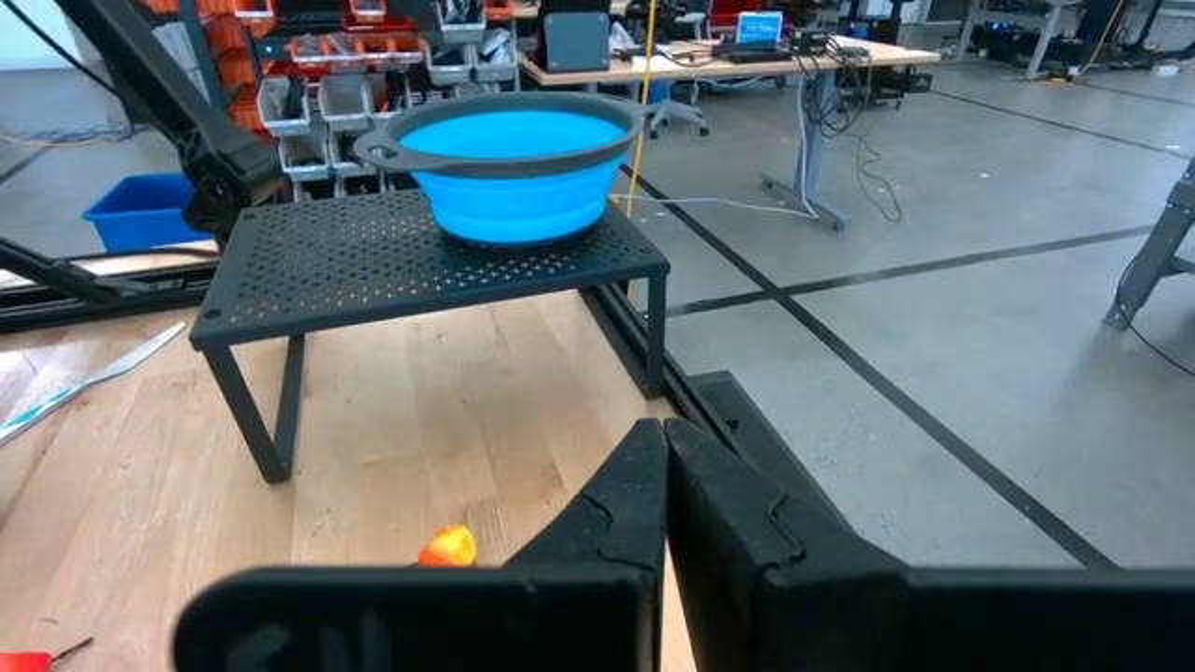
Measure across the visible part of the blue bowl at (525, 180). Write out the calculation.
Physical size ≈ 16.2 cm
Edge pixels: (385, 168), (617, 168)
Size in pixels = 617 - 385 = 232 px
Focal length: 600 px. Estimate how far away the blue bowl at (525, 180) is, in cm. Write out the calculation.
Depth = focal length × physical size / size in pixels = 600 × 16.2 / 232 = 41.9 cm
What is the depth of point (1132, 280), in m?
2.226
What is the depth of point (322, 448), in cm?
47.8
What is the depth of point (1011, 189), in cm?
349.5
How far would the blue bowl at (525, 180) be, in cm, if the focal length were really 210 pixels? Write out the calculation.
Depth = focal length × physical size / size in pixels = 210 × 16.2 / 232 = 14.7 cm
